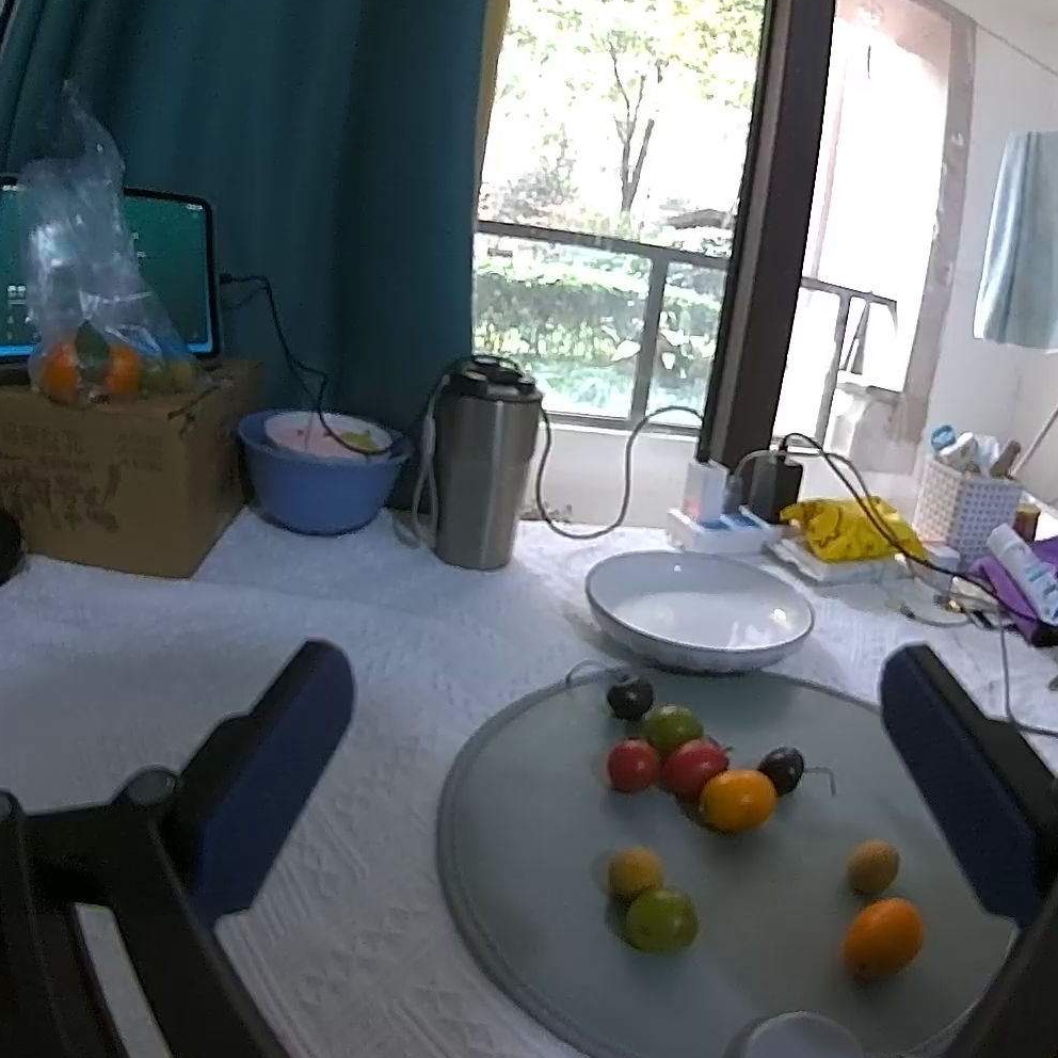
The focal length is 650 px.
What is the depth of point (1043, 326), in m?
1.545
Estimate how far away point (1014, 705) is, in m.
0.410
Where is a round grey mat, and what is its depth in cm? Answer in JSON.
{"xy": [531, 933], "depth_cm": 21.3}
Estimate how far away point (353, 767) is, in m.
0.289
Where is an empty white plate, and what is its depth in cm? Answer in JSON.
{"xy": [699, 610], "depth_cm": 51.7}
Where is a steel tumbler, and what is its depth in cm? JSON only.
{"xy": [485, 464], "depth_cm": 51.6}
